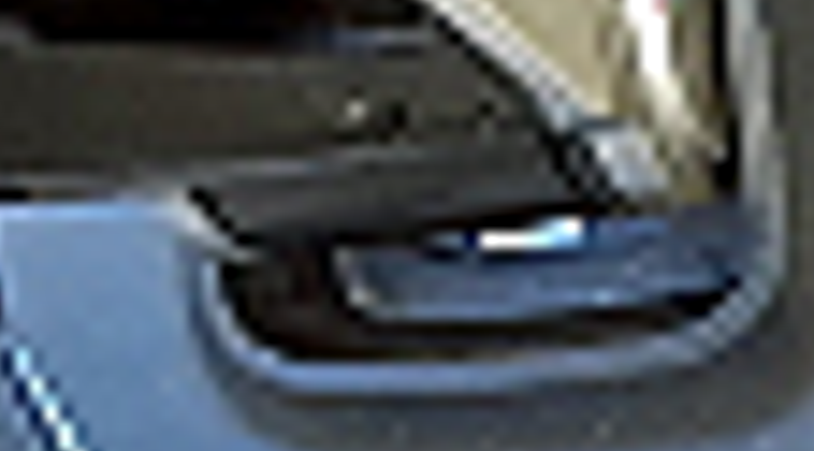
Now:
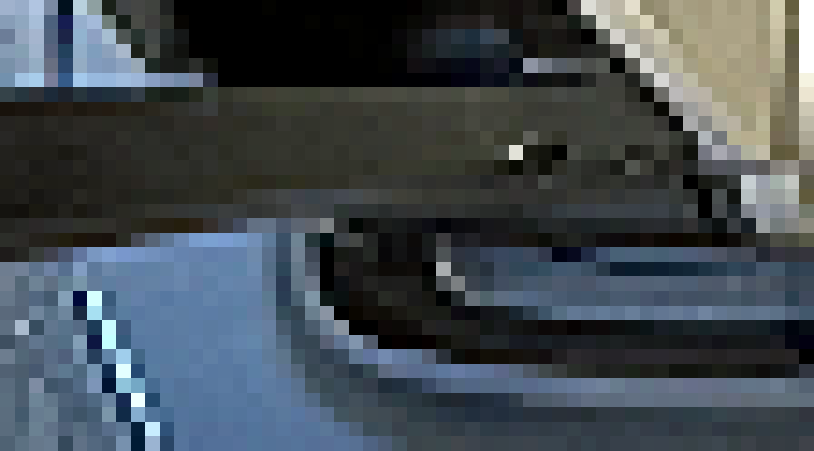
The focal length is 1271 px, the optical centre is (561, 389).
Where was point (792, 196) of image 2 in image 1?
[645, 151]
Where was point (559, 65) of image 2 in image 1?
[392, 37]
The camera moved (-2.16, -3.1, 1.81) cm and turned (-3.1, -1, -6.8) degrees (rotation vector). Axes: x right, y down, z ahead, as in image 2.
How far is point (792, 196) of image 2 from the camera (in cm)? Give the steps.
Same point in image 1: (645, 151)
Lens distortion: small
With the camera's turn undone = (645, 151) rotated by (3.1, 1, 6.8) degrees = (700, 92)
Shift in y = 92 - 196 = -104 px
Pixels from centre = 92 - 389 = -297 px
Depth = (focal length * move down - pixels from centre * move ahead) / shift = (1271 * (-3.1) - (-297) * 1.81) / (-104) = (-3940.1 - (-537.57)) / (-104) = -3402.53 / (-104) = 32.7 cm
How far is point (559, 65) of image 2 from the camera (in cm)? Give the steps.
Same point in image 1: (392, 37)
Lens distortion: small
With the camera's turn undone = (392, 37) rotated by (3.1, 1, 6.8) degrees = (459, -54)
Shift in y = -54 - 65 = -119 px
Pixels from centre = -54 - 389 = -443 px
Depth = (focal length * move down - pixels from centre * move ahead) / shift = (1271 * (-3.1) - (-443) * 1.81) / (-119) = (-3940.1 - (-801.83)) / (-119) = -3138.27 / (-119) = 26.4 cm
